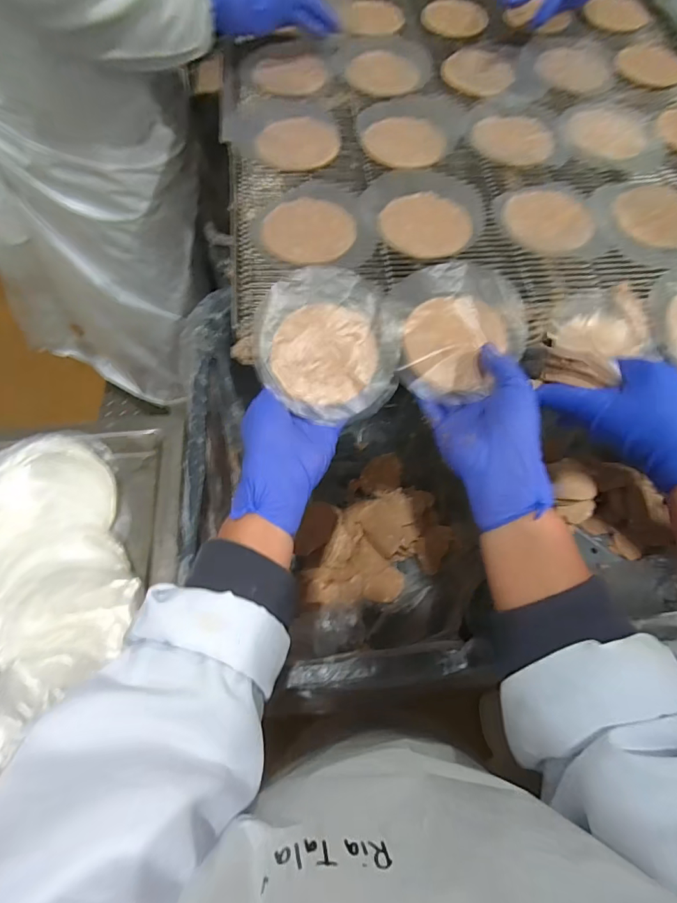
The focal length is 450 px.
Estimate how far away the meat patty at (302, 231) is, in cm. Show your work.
Endpoints: (259, 231), (357, 231)
Physical size ≈ 9.3 cm
Apparent size = 357 - 259 = 98 px
Depth = focal length * physical size / apparent size = 450 * 9.3 / 98 = 42.7 cm
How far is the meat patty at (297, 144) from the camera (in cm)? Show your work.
Endpoints: (254, 146), (340, 142)
Physical size ≈ 9.4 cm
Apparent size = sqrt((340 - 254)^2 + (146 - 142)^2) = 86 px
Depth = focal length * physical size / apparent size = 450 * 9.4 / 86 = 49.2 cm
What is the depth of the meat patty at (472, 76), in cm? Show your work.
Endpoints: (440, 73), (514, 73)
Physical size ≈ 9.2 cm
Apparent size = 514 - 440 = 74 px
Depth = focal length * physical size / apparent size = 450 * 9.2 / 74 = 55.9 cm
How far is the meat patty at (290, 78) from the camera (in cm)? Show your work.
Endpoints: (251, 81), (328, 72)
Physical size ≈ 9.4 cm
Apparent size = sqrt((328 - 251)^2 + (81 - 72)^2) = 78 px
Depth = focal length * physical size / apparent size = 450 * 9.4 / 78 = 54.2 cm
